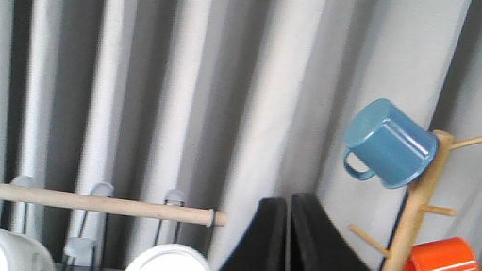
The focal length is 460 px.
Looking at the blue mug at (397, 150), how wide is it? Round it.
~9 cm

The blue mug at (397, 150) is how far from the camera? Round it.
~46 cm

